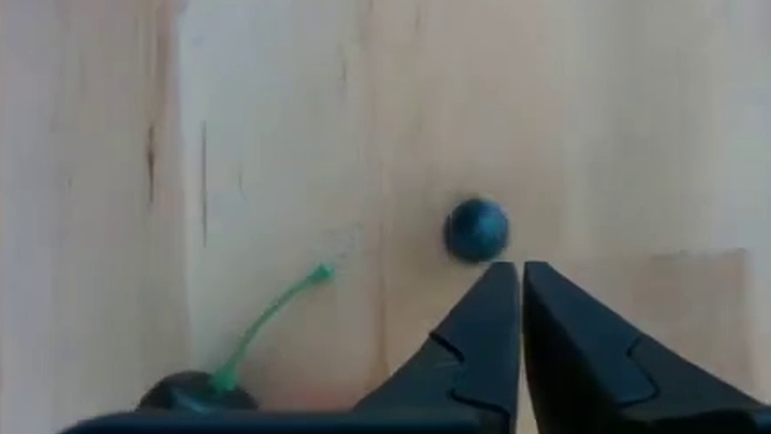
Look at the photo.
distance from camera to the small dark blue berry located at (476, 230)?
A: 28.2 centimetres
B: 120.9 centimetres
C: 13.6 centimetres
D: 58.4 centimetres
C: 13.6 centimetres
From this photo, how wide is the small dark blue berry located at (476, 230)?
1.5 centimetres.
